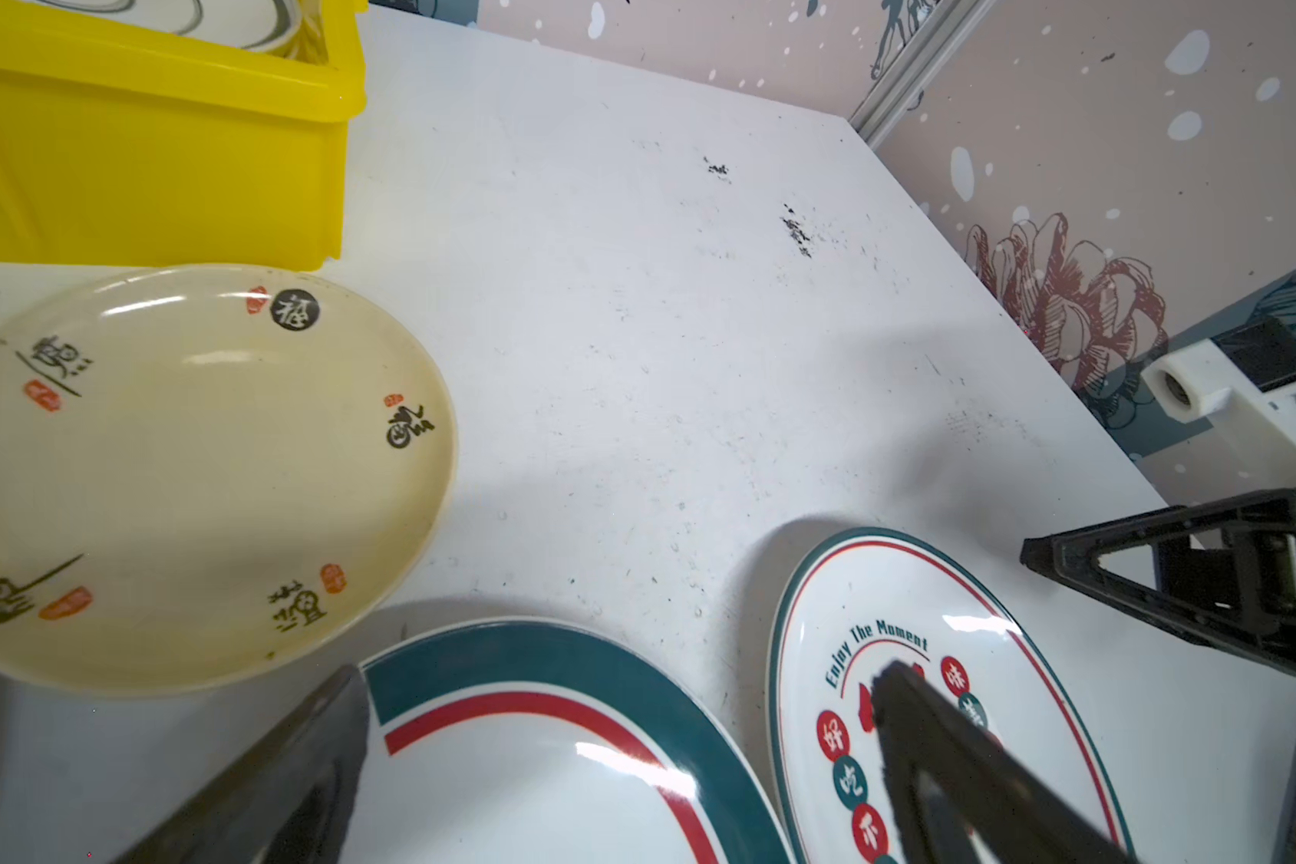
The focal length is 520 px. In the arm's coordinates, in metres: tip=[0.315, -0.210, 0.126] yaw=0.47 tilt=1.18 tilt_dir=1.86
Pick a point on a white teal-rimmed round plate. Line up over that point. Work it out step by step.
White teal-rimmed round plate: pixel (880, 600)
Going straight down, the gripper lands at: (483, 758)
Error right in the picture ≈ 0.201 m
Error up in the picture ≈ 0.071 m
Picture right, in the arm's axes = (cos(yaw), sin(yaw)) = (cos(0.47), sin(0.47)) = (0.892, 0.453)
Picture up, in the arm's axes = (-sin(yaw), cos(yaw)) = (-0.453, 0.892)
Move = error right * picture right + error up * picture up = 0.201 * (0.892, 0.453) + 0.071 * (-0.453, 0.892) = (0.147, 0.154) m
Target = tip + move = (0.315, -0.210) + (0.147, 0.154) = (0.462, -0.056) m
Distance to move = sqrt(0.147^2 + 0.154^2) = 0.213 m
Lined up before the move (within 0.02 m)? 0.213 >= 0.02, so no
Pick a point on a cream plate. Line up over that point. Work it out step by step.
Cream plate: pixel (169, 482)
Going straight down, the gripper lands at: (483, 758)
Error right in the picture ≈ -0.119 m
Error up in the picture ≈ 0.071 m
Picture right, in the arm's axes = (cos(yaw), sin(yaw)) = (cos(0.47), sin(0.47)) = (0.892, 0.453)
Picture up, in the arm's axes = (-sin(yaw), cos(yaw)) = (-0.453, 0.892)
Move = error right * picture right + error up * picture up = -0.119 * (0.892, 0.453) + 0.071 * (-0.453, 0.892) = (-0.138, 0.009) m
Target = tip + move = (0.315, -0.210) + (-0.138, 0.009) = (0.177, -0.201) m
Distance to move = sqrt((-0.138)^2 + 0.009^2) = 0.138 m
Lined up before the move (within 0.02 m)? 0.138 >= 0.02, so no
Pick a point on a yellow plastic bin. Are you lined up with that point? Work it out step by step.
Yellow plastic bin: pixel (87, 140)
Going straight down, the gripper lands at: (483, 758)
Error right in the picture ≈ -0.167 m
Error up in the picture ≈ 0.151 m
Picture right, in the arm's axes = (cos(yaw), sin(yaw)) = (cos(0.47), sin(0.47)) = (0.892, 0.453)
Picture up, in the arm's axes = (-sin(yaw), cos(yaw)) = (-0.453, 0.892)
Move = error right * picture right + error up * picture up = -0.167 * (0.892, 0.453) + 0.151 * (-0.453, 0.892) = (-0.217, 0.059) m
Target = tip + move = (0.315, -0.210) + (-0.217, 0.059) = (0.098, -0.151) m
Distance to move = sqrt((-0.217)^2 + 0.059^2) = 0.225 m
Lined up (within 0.02 m)? 0.225 >= 0.02, so no
